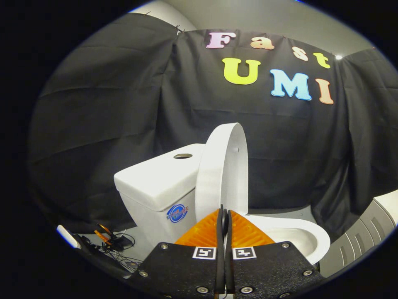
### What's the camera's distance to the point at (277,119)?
84.8 centimeters

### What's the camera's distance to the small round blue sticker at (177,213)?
20.5 centimeters

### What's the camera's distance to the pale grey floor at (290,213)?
101.5 centimeters

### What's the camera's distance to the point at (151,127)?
98.2 centimeters

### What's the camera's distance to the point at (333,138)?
67.8 centimeters

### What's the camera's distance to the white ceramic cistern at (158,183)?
19.6 centimeters

